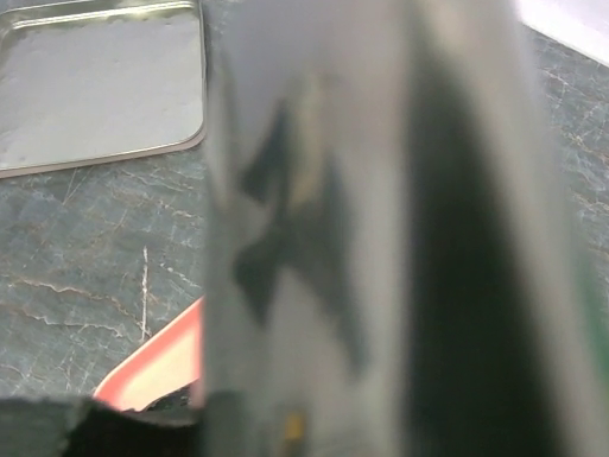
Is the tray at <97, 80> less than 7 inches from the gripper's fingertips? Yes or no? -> No.
